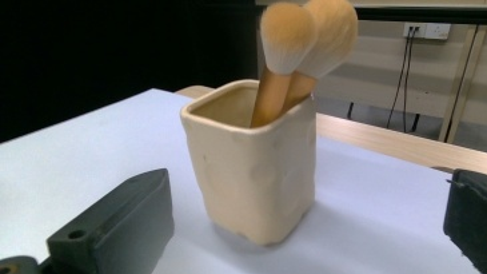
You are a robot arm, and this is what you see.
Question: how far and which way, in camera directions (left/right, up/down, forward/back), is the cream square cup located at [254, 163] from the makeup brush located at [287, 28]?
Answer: left: 0.8 inches; down: 2.7 inches; forward: 1.5 inches

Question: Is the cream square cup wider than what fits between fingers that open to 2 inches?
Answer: yes

